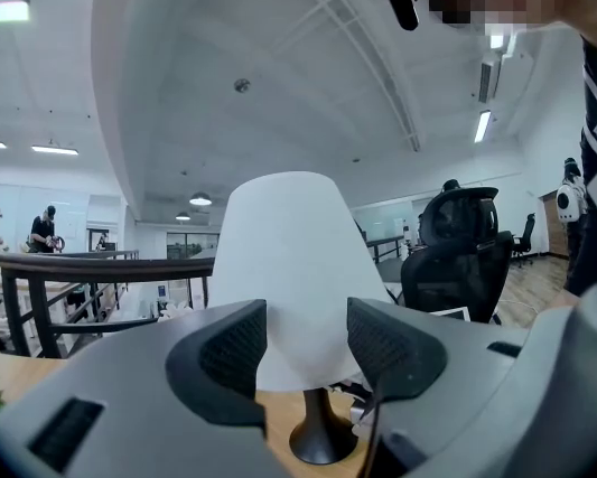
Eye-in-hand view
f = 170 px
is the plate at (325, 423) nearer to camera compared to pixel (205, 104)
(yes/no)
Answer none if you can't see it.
none
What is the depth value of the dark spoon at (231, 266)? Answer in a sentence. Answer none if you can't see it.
none
is there a black office chair here
(yes/no)
Yes.
Camera-to-pixel (199, 214) range? Tell me briefly.
Close to 21.1ft.
